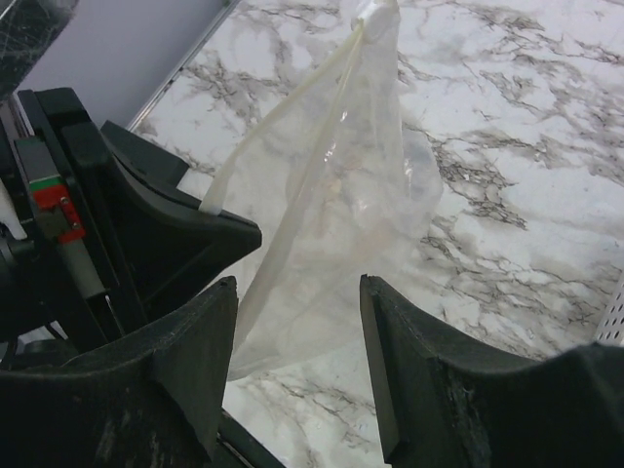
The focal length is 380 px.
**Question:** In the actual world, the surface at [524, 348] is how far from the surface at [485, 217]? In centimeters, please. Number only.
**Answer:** 15

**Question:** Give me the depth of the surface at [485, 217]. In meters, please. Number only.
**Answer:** 0.45

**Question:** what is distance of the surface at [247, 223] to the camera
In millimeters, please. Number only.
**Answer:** 214

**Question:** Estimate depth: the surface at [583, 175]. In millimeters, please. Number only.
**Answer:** 439

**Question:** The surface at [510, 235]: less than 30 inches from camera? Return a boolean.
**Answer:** true

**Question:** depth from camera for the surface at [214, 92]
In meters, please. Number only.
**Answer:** 0.58

